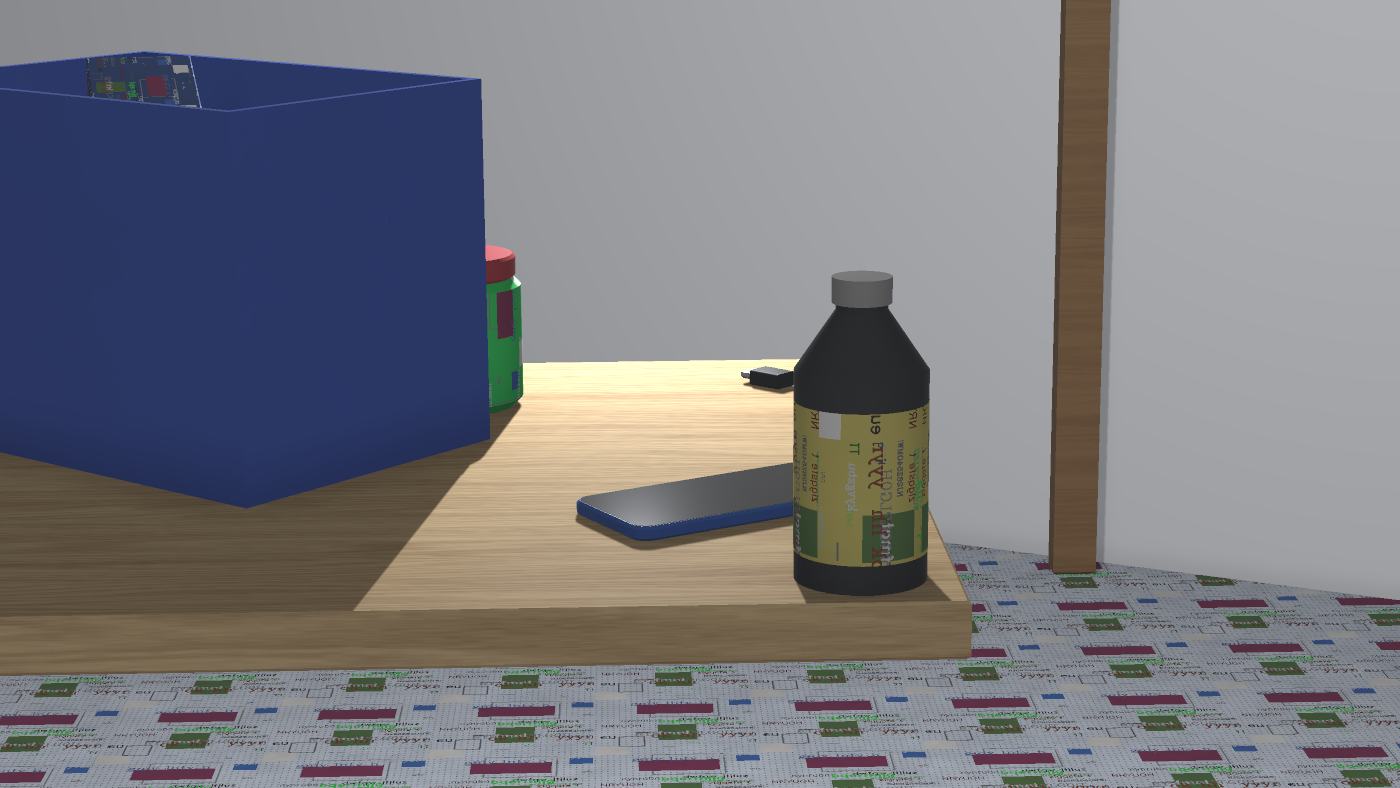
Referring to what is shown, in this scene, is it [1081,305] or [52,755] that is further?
[1081,305]

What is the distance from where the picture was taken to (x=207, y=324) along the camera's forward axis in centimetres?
148.3

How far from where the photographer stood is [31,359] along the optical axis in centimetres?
158.5

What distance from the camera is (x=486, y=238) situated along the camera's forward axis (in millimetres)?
4881

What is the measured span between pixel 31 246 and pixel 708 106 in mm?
3111

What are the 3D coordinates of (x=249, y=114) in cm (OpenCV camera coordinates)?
(-24.3, -15.1, 145.4)

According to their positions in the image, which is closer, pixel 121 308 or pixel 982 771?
pixel 121 308

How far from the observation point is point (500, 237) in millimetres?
4867

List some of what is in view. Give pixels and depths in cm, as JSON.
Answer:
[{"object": "plug", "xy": [769, 377], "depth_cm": 177.3}, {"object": "bottle", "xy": [861, 448], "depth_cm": 130.6}]

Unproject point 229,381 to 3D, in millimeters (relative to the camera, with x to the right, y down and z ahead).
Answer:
(-259, -7, 1480)

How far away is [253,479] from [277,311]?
3.70 inches

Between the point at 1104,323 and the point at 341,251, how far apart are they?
2983 mm

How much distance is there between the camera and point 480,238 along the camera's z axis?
1.613 m

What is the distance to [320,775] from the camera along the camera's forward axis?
3532 mm

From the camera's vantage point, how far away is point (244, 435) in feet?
4.862

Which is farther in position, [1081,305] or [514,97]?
[514,97]

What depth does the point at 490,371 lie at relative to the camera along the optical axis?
1697 mm

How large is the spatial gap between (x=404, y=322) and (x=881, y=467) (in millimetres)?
377
